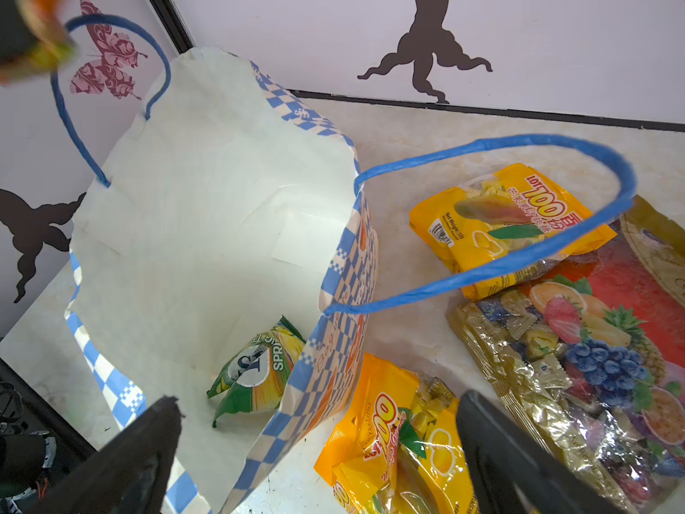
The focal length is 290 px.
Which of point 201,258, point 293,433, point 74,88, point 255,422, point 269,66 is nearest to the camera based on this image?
point 293,433

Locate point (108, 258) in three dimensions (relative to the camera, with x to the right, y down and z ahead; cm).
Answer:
(-17.4, 0.1, 19.9)

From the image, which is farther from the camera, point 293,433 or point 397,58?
point 397,58

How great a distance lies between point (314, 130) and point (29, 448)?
494 mm

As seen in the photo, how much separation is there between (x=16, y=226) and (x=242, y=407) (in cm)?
61.2

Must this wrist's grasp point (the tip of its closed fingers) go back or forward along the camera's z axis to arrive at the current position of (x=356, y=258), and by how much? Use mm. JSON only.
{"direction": "forward", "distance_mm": 78}

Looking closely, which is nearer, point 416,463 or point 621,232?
point 416,463

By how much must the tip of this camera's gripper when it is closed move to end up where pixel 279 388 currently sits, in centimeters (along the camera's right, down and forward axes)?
(-5.3, 7.3, 18.7)

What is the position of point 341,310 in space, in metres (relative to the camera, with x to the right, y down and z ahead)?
(-0.002, 0.027, 0.159)

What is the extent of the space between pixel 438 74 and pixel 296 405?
2.023ft

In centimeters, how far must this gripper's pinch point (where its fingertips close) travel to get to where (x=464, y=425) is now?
4.8

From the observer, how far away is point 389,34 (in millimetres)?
537

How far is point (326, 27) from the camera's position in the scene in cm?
56.0

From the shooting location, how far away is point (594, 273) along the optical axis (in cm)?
33.5

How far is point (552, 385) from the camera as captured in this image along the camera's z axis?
0.305 metres

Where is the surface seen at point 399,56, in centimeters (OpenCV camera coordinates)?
(10.9, -36.9, 56.1)

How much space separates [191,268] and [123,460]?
274 mm

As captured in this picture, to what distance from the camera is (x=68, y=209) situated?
568 mm

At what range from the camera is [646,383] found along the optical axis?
11.24 inches

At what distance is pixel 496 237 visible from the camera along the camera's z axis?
0.346 meters

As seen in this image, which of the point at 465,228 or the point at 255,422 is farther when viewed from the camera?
the point at 465,228

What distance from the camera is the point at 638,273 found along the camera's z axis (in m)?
0.329

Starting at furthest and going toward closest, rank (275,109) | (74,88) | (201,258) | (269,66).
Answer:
(269,66), (74,88), (201,258), (275,109)

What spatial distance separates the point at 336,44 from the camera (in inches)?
22.85

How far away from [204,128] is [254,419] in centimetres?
27.0

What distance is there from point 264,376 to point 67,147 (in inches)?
25.13

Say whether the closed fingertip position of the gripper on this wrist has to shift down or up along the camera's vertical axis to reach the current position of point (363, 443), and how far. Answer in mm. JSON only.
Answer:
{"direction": "down", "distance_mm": 130}
